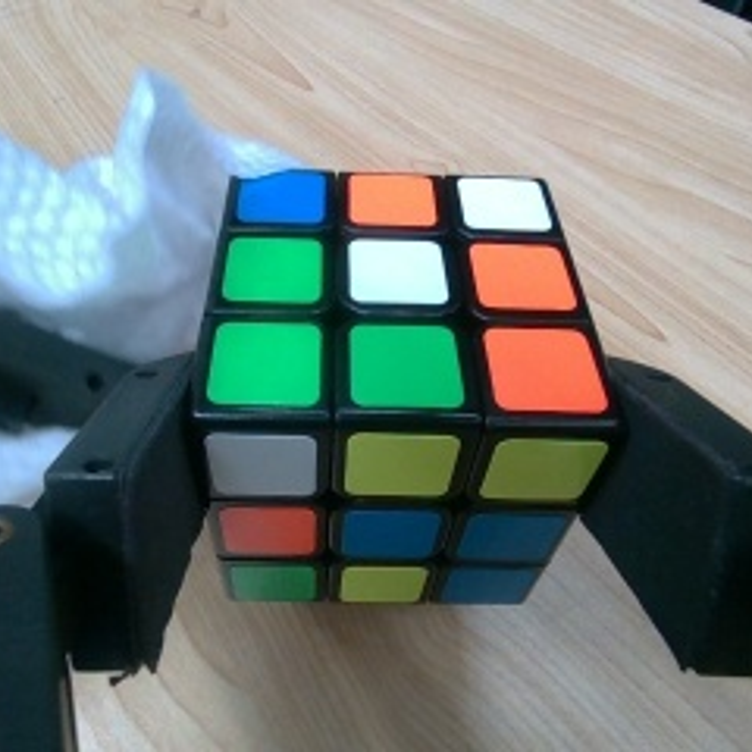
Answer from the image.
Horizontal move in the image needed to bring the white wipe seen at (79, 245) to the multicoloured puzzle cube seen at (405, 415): right.
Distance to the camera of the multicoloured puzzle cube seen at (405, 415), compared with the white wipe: closer.
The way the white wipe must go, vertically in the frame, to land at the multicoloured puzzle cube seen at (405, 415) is down.
